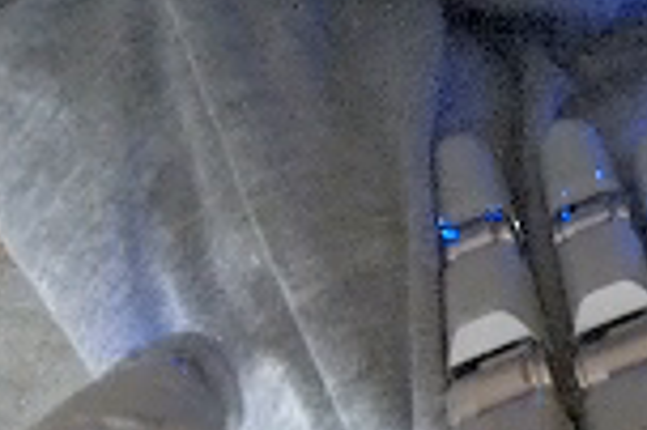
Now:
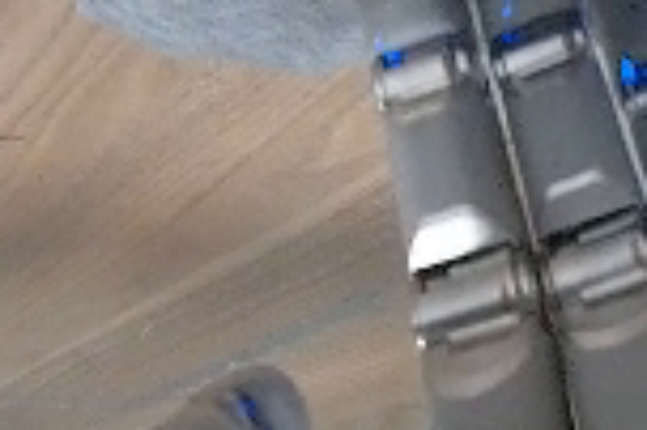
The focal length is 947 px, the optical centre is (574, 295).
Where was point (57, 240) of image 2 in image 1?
out of view
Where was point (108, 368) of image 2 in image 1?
out of view
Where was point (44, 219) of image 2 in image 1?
out of view
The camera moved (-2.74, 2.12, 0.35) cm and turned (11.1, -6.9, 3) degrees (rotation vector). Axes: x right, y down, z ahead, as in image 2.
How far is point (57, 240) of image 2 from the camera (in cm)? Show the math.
Match in image 1: out of view, so can't triangulate
Depth by eye ≈ 40.1 cm
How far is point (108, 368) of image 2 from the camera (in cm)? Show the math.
Match in image 1: out of view, so can't triangulate
Depth by eye ≈ 58.5 cm
